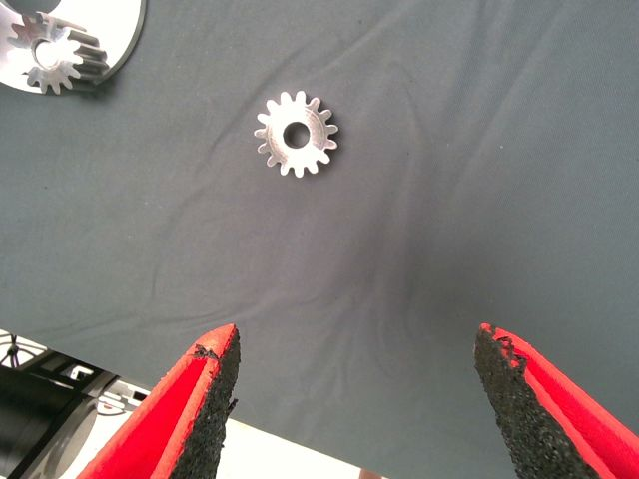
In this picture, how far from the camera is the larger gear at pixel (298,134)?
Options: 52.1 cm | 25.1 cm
25.1 cm
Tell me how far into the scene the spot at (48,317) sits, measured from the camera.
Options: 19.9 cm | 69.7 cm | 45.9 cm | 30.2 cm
30.2 cm
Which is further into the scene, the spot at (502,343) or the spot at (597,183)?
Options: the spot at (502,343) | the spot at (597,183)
the spot at (597,183)
